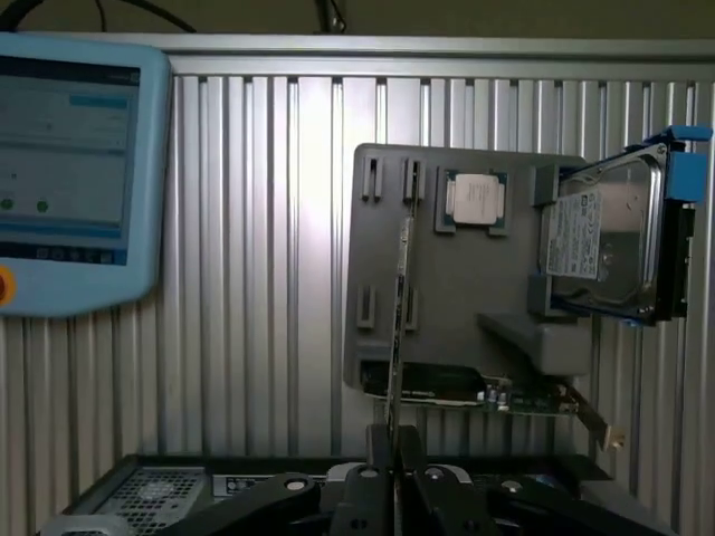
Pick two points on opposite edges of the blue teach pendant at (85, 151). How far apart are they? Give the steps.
Actual span ≈ 22.3 cm
Edges: (85, 40), (85, 312)
Span in the image = 312 − 40 = 272 px
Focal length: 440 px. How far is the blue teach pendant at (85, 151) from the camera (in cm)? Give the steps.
Distance from the camera = focal length × actual span / span in the image = 440 × 22.3 / 272 = 36.1 cm
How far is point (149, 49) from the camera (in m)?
0.355
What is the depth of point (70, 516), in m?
0.270
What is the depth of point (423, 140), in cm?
39.3
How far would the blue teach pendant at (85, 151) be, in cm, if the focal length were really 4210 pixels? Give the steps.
Distance from the camera = focal length × actual span / span in the image = 4210 × 22.3 / 272 = 345.2 cm
